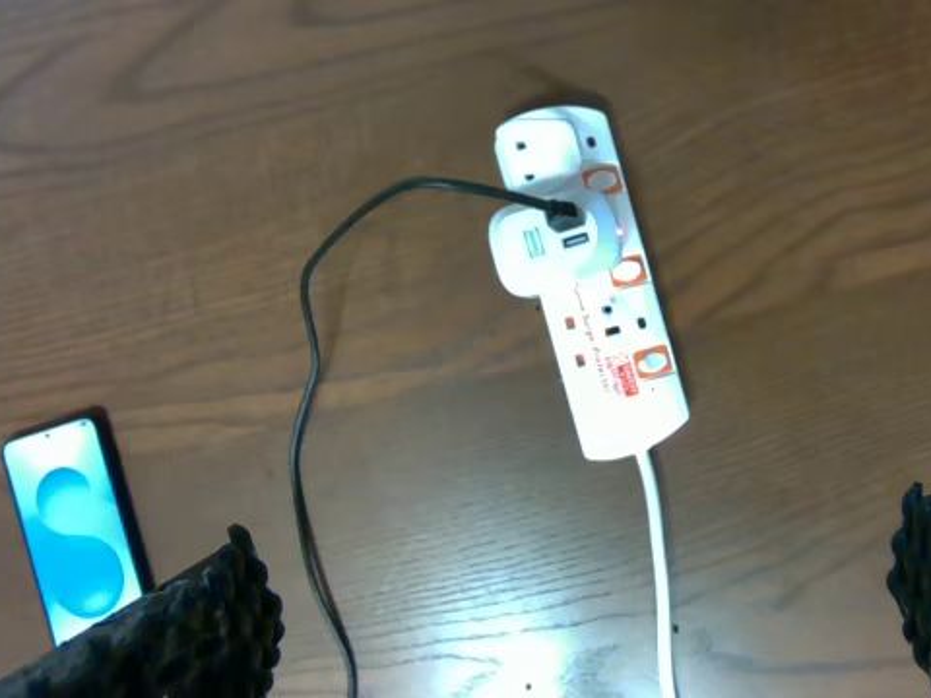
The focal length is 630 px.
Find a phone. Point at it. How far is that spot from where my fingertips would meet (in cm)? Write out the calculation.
Where the fingertips would meet: pixel (559, 577), depth ≈ 9.5 cm
Phone: pixel (64, 472), depth ≈ 41.6 cm
Ahead = object depth − fingertip depth = 41.6 − 9.5 = 32.1 cm
Right of the fingertips ≈ -33.0 cm
Down from the fingertips ≈ 4.9 cm
Total distance = √(ahead² + right² + down²) = √(32.1² + (-33.0)² + 4.9²) = 46.3 cm
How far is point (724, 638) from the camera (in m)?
0.38
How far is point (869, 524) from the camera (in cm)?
37.3
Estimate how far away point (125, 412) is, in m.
0.42
